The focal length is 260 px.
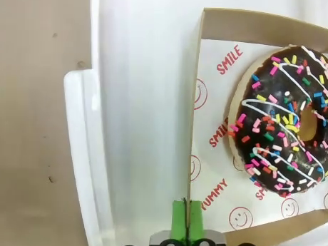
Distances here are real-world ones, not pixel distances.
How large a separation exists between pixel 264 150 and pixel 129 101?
82 millimetres

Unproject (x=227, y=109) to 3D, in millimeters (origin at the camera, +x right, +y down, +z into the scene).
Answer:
(38, -8, 152)

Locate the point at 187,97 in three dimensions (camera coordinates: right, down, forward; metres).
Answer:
(0.014, -0.015, 0.152)

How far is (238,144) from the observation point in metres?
0.14

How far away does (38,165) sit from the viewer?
151mm

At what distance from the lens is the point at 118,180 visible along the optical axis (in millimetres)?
160

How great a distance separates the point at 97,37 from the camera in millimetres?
138

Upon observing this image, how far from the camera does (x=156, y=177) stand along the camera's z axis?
0.534ft

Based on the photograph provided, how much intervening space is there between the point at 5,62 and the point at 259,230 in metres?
0.20

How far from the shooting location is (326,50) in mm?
158

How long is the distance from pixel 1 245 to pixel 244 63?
0.22 meters

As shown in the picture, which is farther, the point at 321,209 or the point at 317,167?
the point at 321,209

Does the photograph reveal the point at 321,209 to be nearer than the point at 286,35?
No

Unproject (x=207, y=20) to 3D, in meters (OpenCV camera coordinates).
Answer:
(0.023, -0.056, 0.132)

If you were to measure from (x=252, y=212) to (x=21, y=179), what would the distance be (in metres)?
0.16

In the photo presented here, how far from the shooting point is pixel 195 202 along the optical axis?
127 mm

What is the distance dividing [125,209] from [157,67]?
9.4 centimetres

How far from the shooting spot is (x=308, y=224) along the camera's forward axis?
168 mm

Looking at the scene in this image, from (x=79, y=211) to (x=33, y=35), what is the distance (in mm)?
114

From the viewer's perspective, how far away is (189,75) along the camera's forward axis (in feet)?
0.49

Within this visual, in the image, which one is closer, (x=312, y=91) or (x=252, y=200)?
(x=312, y=91)
